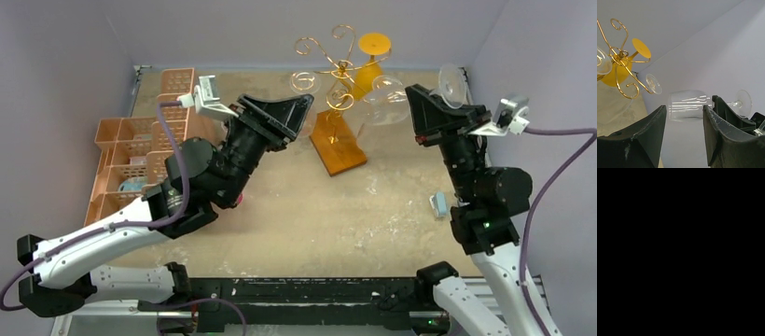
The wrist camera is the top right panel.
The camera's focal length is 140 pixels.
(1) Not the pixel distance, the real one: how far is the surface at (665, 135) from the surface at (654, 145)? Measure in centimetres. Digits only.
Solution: 76.1
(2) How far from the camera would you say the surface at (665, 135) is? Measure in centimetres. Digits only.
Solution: 81.1
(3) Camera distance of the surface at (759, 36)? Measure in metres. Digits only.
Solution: 0.702
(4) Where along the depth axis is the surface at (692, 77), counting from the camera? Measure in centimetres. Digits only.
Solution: 83.9
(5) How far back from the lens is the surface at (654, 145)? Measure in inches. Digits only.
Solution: 4.0
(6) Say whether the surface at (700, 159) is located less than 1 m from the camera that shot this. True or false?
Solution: True
